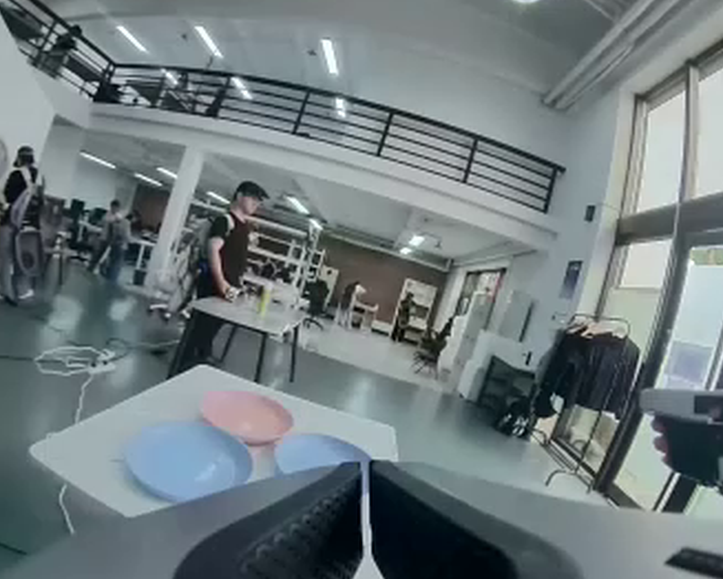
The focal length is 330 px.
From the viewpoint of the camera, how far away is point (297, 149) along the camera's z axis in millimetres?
4348

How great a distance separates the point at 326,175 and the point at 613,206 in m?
3.617

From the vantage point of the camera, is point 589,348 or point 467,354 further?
point 467,354

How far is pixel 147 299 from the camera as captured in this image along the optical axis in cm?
446.9

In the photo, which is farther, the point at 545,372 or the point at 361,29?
the point at 361,29

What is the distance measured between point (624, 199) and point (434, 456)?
3582 millimetres

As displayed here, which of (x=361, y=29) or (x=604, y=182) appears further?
(x=361, y=29)

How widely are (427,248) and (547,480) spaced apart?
4.677 meters

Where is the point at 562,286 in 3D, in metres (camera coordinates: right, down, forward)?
(2.472, -0.052, 3.769)

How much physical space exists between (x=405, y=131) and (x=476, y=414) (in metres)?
4.008

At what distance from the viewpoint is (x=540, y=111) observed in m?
4.575

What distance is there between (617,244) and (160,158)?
7297mm

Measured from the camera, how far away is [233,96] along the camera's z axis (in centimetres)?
494.5

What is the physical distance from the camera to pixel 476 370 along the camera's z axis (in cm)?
446.9

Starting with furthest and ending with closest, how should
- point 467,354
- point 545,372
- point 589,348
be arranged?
point 467,354, point 545,372, point 589,348

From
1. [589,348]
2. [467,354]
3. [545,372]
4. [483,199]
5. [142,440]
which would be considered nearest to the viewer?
[142,440]

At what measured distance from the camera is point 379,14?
436.9 cm

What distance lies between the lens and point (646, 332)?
2641mm

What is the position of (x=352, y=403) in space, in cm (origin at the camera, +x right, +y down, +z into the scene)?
(-8.8, 114.6, 325.0)

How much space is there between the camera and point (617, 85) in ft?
11.132

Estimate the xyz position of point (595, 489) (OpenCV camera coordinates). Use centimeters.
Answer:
(210.9, 178.3, 236.5)

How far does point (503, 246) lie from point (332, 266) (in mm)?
3279

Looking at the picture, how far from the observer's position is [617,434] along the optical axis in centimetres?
239.4
